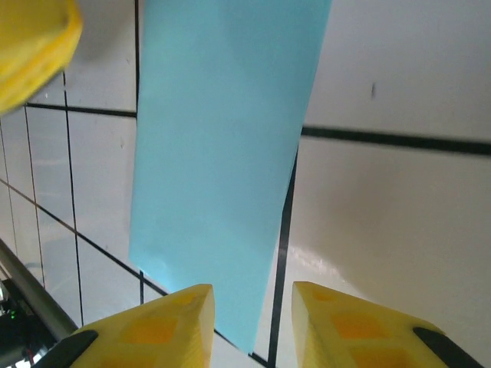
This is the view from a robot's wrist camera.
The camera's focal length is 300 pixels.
<question>Hey, is the hand aimed at the paper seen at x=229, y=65 to within about 1 in? Reply YES or NO.</question>
<answer>NO.</answer>
<question>How far does the TCP still need to travel forward to reach the level of the paper? (Unit: inches) Reply in plain English.</question>
<answer>Close to 2.4 in.</answer>
